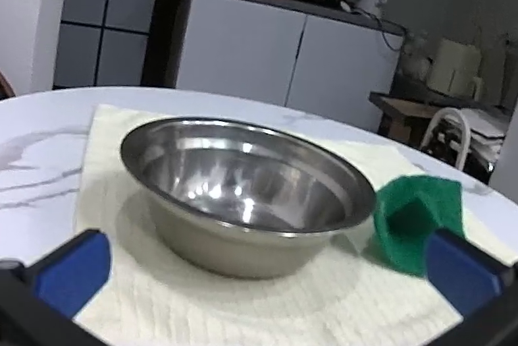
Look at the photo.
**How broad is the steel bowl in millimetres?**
116 millimetres

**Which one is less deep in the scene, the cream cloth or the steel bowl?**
The cream cloth

